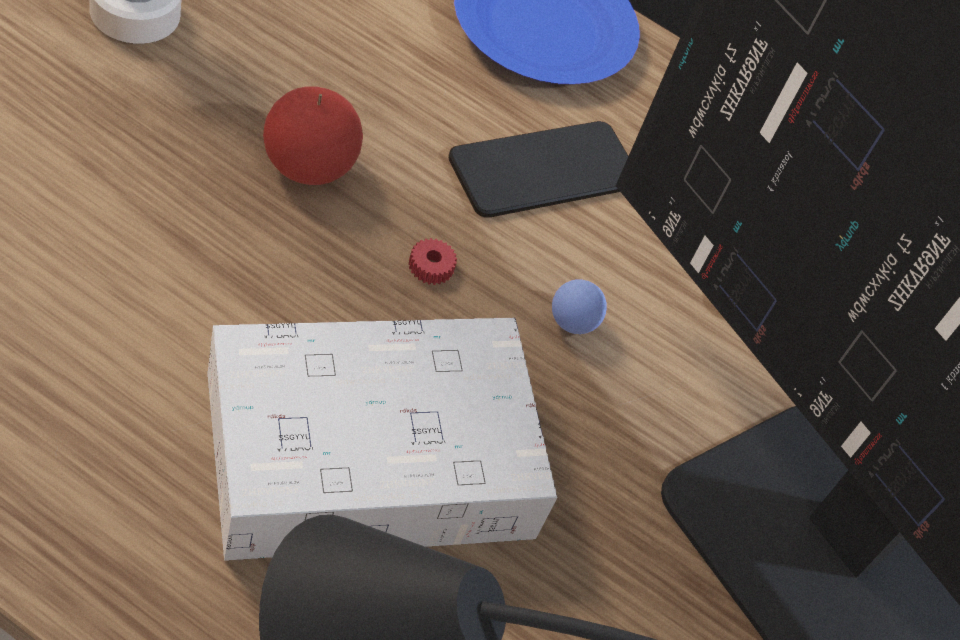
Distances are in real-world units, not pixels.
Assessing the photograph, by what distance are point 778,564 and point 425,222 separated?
1.271 feet

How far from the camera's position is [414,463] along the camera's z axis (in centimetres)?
98.2

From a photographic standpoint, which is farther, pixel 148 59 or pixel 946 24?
pixel 148 59

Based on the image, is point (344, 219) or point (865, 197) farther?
point (344, 219)

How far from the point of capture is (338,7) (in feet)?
4.311

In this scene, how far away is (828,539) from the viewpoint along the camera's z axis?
42.41 inches

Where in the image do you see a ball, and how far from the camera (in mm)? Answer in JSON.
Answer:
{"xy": [579, 306], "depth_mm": 1123}

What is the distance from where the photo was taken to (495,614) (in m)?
0.685

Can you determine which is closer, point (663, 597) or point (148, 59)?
point (663, 597)

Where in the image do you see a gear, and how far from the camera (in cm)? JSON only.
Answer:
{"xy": [429, 267], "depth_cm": 114.6}

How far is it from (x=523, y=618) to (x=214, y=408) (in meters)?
0.400

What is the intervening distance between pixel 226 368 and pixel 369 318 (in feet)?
0.519

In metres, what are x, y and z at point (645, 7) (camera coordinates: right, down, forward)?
(0.207, -0.391, 1.833)

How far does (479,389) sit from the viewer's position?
102.8 centimetres

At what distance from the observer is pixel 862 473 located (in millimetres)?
1005

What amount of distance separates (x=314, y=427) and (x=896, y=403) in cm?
38.3

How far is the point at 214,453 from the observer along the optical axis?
102.6 centimetres

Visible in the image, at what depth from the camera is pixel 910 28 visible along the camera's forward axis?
2.736 feet

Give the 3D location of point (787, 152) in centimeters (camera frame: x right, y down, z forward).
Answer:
(20.0, -10.9, 95.4)
